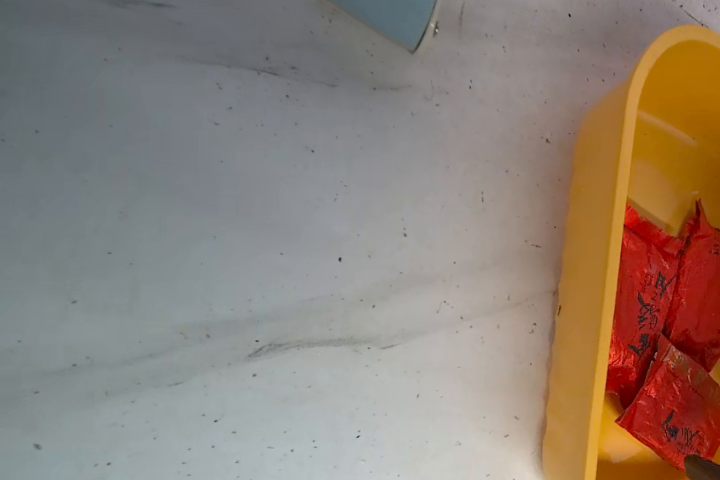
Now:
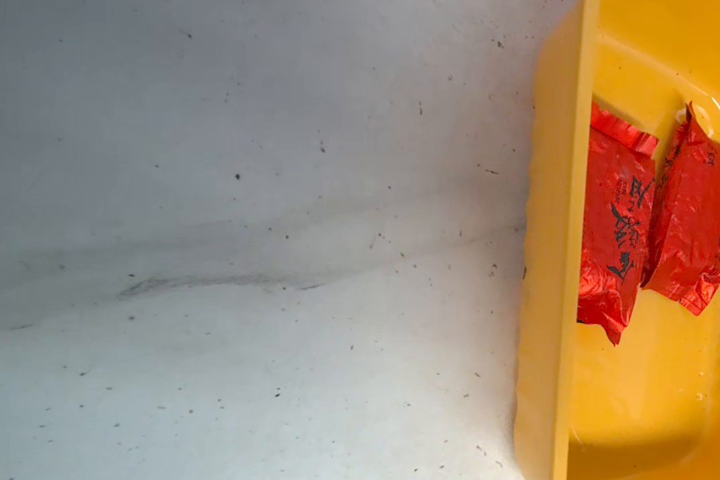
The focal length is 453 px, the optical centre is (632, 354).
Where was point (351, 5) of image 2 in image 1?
[434, 118]
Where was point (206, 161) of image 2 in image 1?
[318, 248]
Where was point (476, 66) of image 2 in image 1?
[528, 159]
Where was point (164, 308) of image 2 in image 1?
[278, 366]
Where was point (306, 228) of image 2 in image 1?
[389, 299]
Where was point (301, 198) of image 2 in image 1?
[386, 274]
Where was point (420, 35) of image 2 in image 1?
[485, 137]
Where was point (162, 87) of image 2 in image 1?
[290, 192]
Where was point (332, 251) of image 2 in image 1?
[407, 317]
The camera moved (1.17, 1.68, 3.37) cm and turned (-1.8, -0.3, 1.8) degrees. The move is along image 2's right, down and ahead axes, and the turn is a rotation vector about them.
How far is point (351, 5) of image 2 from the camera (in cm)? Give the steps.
In image 1: (434, 118)
Lens distortion: small, but non-square pixels can throw off triangulation
Depth ≈ 16.2 cm
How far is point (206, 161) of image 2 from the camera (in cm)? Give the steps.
In image 1: (318, 248)
Lens distortion: small, but non-square pixels can throw off triangulation
Depth ≈ 14.4 cm
